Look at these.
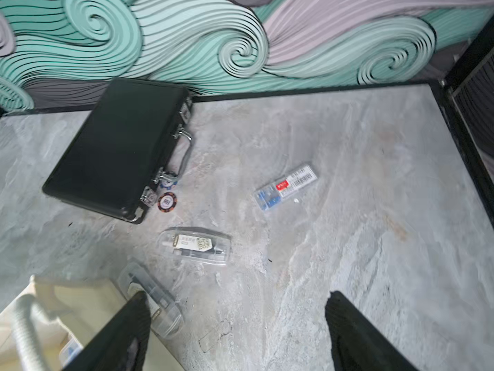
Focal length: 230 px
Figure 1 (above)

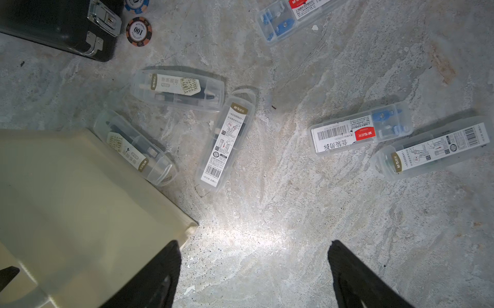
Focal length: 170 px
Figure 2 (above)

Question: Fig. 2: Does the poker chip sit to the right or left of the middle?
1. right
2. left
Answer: 2. left

